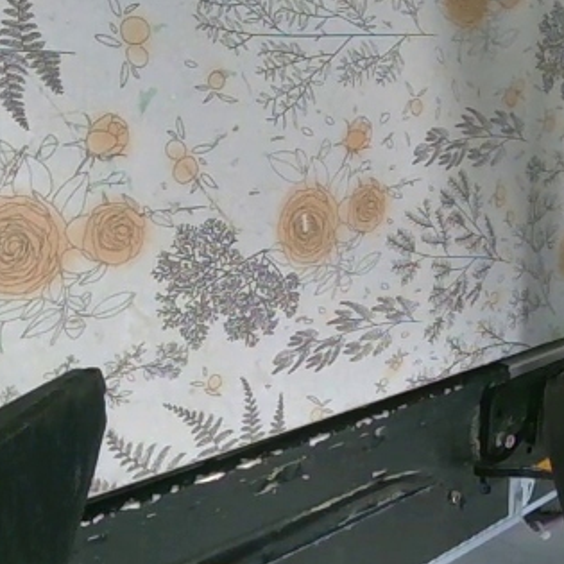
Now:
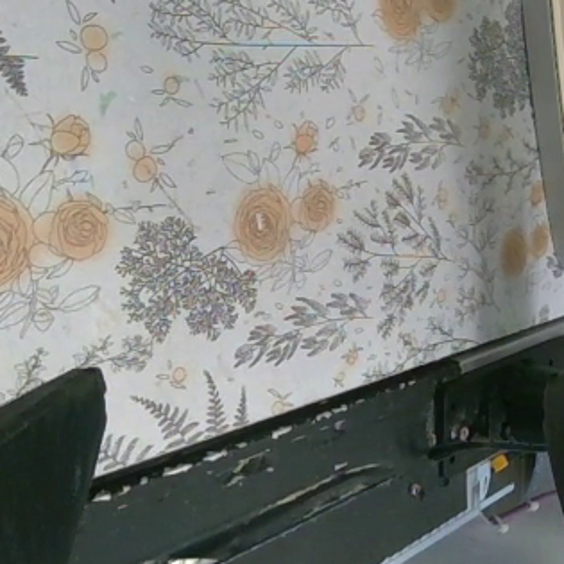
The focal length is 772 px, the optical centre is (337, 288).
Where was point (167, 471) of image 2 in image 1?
[199, 479]
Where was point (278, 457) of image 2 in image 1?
[314, 464]
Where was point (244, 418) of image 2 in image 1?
[281, 425]
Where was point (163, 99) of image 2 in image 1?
[207, 95]
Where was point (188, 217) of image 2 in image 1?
[230, 219]
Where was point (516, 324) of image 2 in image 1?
out of view
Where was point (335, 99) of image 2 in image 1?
[391, 92]
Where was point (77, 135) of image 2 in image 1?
[115, 134]
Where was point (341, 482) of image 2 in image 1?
[378, 489]
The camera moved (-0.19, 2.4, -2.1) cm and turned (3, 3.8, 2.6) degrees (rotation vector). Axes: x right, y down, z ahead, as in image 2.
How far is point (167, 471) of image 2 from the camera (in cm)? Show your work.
Match in image 1: (199, 479)
Lens distortion: small
With the camera's turn undone = (199, 479) rotated by (-3, -3.8, -2.6) degrees = (153, 533)
Shift in y = 533 - 471 = 62 px
Pixels from centre = 533 - 288 = 245 px
Depth = (focal length * move down - pixels from centre * move ahead) / shift = (772 * 2.4 - 245 * (-2.1)) / 62 = (1852.8 - (-514.5)) / 62 = 2367.3 / 62 = 38.2 cm
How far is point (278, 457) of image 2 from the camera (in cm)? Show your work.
Match in image 1: (314, 464)
Lens distortion: small
With the camera's turn undone = (314, 464) rotated by (-3, -3.8, -2.6) degrees = (271, 510)
Shift in y = 510 - 457 = 53 px
Pixels from centre = 510 - 288 = 222 px
Depth = (focal length * move down - pixels from centre * move ahead) / shift = (772 * 2.4 - 222 * (-2.1)) / 53 = (1852.8 - (-466.2)) / 53 = 2319 / 53 = 43.8 cm
